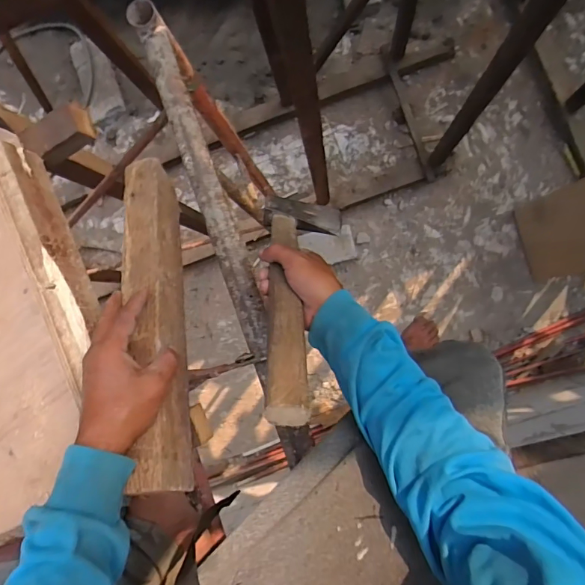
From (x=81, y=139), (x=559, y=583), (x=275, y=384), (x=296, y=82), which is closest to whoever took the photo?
(x=559, y=583)

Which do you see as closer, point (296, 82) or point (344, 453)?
point (344, 453)

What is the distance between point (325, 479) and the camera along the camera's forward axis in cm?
41.5

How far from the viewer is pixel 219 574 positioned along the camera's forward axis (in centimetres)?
36.6

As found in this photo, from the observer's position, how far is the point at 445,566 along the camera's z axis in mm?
350

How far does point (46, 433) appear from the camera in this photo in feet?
1.339

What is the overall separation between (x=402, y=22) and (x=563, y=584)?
8.103 feet

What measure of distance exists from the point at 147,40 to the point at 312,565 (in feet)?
2.254

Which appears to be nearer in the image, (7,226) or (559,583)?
(559,583)

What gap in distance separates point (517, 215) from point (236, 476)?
7.459 feet

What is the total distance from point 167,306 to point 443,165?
2.303 meters

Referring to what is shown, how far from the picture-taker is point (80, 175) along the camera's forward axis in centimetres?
105.0

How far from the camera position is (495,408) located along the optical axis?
17.56 inches

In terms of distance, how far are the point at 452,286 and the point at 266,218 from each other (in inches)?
83.76

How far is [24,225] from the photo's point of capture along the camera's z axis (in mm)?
432

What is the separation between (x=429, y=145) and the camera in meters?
2.484

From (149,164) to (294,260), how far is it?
244mm

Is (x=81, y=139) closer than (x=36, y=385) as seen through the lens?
No

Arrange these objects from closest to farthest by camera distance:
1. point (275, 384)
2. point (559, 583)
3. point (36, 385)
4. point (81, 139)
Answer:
point (559, 583) < point (275, 384) < point (36, 385) < point (81, 139)

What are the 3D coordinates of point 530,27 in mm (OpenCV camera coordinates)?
(704, -786, 1244)

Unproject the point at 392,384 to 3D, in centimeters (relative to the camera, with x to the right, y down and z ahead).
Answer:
(9.4, 8.6, 39.6)

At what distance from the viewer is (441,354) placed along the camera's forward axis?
1.572 feet

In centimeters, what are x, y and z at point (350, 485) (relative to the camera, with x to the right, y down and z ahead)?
(5.7, 19.0, 41.3)
